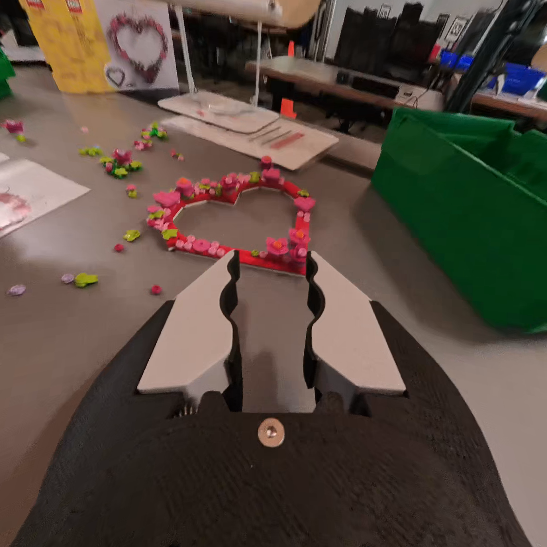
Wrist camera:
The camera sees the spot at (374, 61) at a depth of 212.1 centimeters.
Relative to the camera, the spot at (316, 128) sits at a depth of 52.2 centimeters.
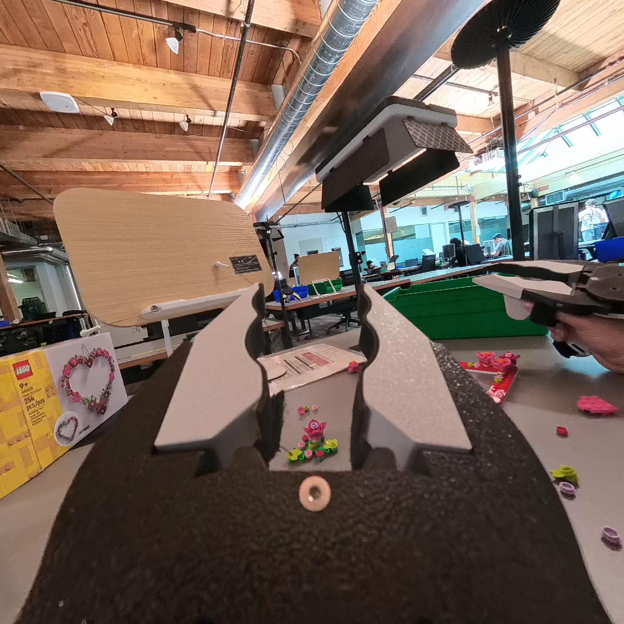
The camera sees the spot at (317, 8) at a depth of 224.6 centimeters.
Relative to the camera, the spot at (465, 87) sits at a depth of 403.7 centimeters.
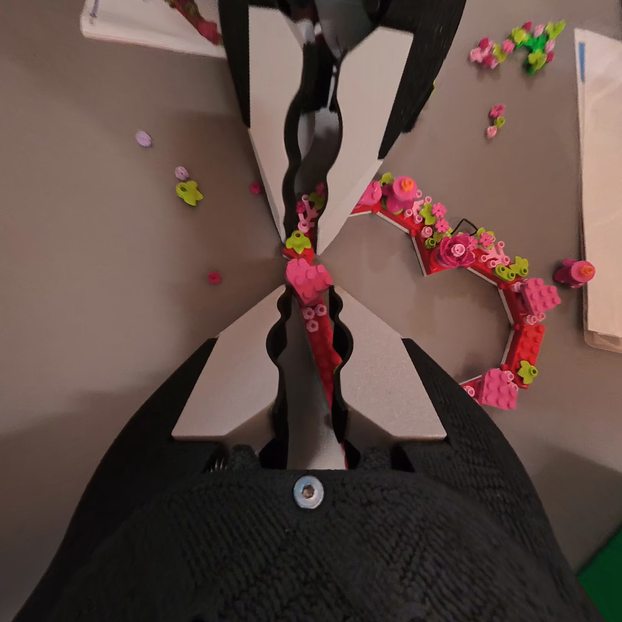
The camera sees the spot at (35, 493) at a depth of 13.9 centimeters.
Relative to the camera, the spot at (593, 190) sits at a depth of 22.0 centimeters.
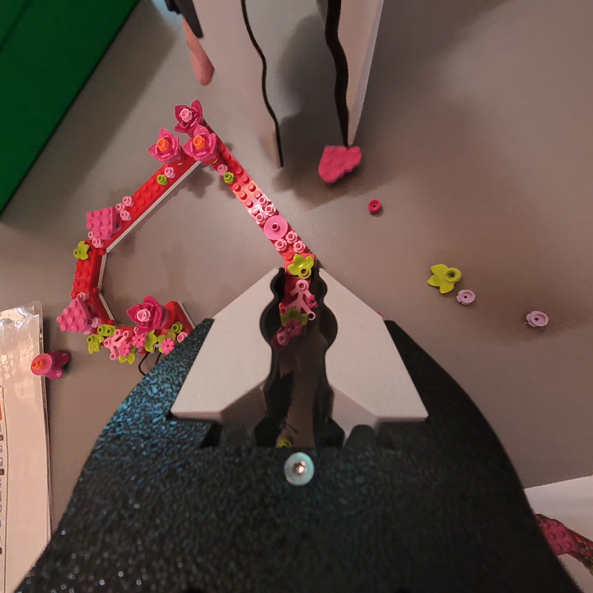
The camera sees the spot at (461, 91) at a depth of 14.5 centimeters.
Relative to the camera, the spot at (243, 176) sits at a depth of 16.9 centimeters.
